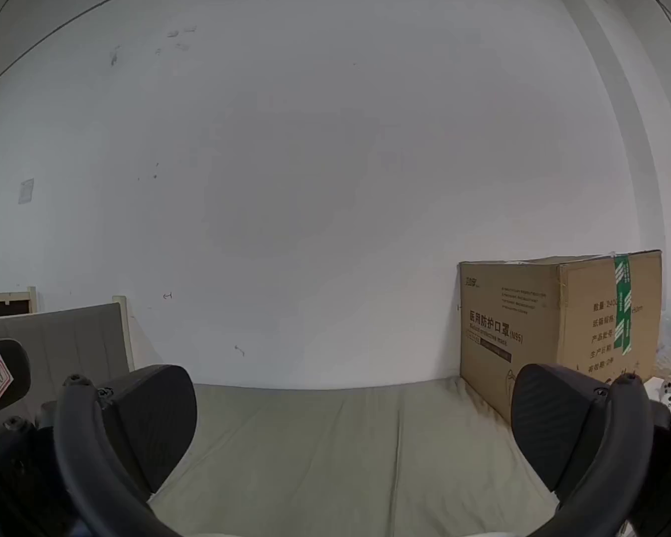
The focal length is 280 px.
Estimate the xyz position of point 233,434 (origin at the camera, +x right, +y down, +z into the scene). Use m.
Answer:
(-0.325, 0.531, 0.776)

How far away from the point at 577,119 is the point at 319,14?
1573 mm

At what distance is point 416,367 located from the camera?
1165 mm

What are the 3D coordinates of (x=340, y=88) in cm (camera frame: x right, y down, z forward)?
(1.2, -82.6, 112.4)

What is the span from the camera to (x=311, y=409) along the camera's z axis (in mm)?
968

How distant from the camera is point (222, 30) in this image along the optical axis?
1.120 meters

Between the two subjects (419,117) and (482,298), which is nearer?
(482,298)

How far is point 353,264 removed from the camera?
1.157 meters

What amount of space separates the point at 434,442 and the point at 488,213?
95.0cm

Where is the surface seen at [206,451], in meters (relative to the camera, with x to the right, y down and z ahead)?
(-0.372, 0.535, 0.662)

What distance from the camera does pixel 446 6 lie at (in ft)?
3.437

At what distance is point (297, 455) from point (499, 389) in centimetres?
66.5

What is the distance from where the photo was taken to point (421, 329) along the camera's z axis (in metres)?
1.162

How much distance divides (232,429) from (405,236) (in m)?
0.978

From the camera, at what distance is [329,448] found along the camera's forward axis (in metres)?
0.717

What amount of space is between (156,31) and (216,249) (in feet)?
4.916

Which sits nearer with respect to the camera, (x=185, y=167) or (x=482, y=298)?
(x=482, y=298)

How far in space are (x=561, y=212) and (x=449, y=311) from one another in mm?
780

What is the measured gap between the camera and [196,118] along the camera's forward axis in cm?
113.5

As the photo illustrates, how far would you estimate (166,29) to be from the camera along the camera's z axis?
3.635 ft
